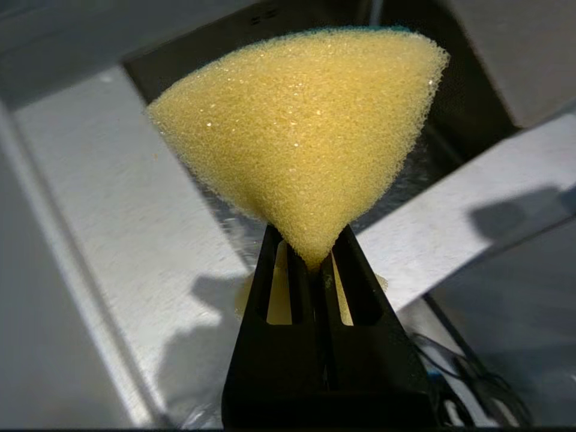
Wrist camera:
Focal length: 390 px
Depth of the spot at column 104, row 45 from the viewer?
The z-distance from the camera to the spot at column 104, row 45 is 62.1 centimetres.
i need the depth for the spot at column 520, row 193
From the lens, the spot at column 520, row 193 is about 52.5 centimetres away.
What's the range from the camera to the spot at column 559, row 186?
The picture puts the spot at column 559, row 186 at a depth of 53.6 centimetres.
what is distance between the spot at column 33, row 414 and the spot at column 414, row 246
A string stretched from the spot at column 33, row 414 to the spot at column 414, row 246 would measure 42.6 centimetres.
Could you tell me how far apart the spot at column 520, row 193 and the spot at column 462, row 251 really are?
Measured in 3D, the distance from the spot at column 520, row 193 to the spot at column 462, row 251 is 12.5 centimetres.
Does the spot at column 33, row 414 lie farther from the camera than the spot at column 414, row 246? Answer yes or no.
no
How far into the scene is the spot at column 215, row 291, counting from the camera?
From where the picture was taken, the spot at column 215, row 291 is about 46.7 centimetres away.
